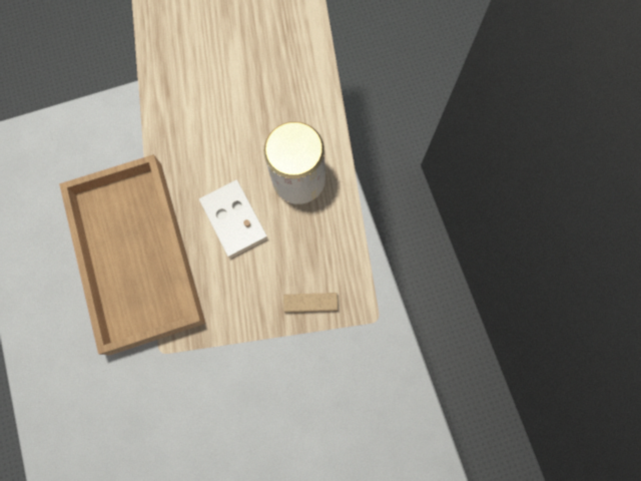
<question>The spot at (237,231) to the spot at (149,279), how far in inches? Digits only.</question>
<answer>5.2</answer>
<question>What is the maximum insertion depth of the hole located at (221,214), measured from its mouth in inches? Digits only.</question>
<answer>0.4</answer>
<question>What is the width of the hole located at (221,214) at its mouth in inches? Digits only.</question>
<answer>0.6</answer>
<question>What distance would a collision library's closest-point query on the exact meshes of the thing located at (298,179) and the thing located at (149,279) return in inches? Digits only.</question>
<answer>5.5</answer>
